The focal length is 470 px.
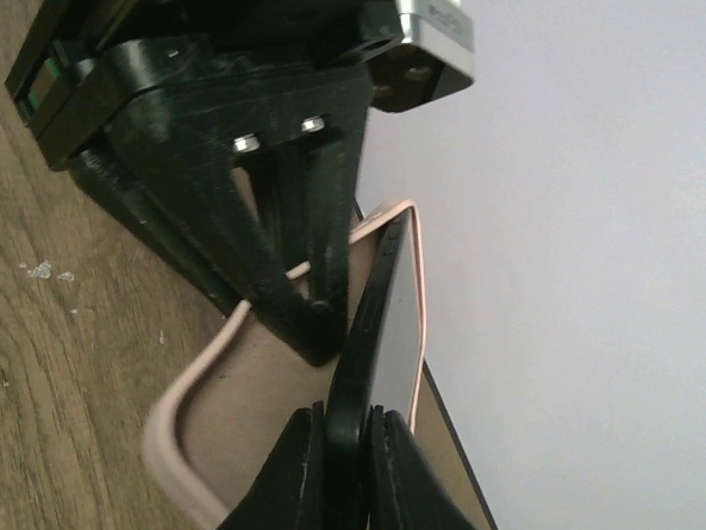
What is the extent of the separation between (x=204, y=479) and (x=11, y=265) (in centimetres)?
24.4

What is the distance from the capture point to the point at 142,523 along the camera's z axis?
10.46 inches

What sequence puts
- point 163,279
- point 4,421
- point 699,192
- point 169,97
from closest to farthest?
point 169,97, point 4,421, point 163,279, point 699,192

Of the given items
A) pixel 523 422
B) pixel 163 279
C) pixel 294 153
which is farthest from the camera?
pixel 523 422

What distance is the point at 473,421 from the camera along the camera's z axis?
54.9 cm

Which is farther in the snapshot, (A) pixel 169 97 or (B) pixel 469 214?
(B) pixel 469 214

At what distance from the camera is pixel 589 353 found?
46.9 centimetres

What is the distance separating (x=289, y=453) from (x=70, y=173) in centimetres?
9.4

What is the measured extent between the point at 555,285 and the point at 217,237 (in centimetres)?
45.7

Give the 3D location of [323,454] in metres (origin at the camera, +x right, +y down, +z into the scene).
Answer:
(-0.005, 0.033, 0.079)

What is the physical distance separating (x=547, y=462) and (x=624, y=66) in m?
0.411

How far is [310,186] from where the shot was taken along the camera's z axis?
0.430 ft

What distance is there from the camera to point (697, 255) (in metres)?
0.413

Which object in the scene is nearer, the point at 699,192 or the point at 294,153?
the point at 294,153

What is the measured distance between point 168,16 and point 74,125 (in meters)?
0.036

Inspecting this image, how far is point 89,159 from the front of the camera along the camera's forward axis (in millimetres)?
111

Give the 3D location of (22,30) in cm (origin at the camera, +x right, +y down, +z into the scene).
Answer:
(-26.6, -18.9, 37.1)

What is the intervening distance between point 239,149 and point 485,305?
47.7cm

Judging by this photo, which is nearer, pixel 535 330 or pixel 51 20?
pixel 51 20

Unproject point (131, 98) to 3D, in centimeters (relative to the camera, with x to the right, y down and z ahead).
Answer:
(-4.1, -3.1, 8.6)

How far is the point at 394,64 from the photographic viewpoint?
15.1 centimetres

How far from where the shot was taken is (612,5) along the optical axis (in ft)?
1.488

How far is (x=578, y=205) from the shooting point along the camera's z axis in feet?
1.557
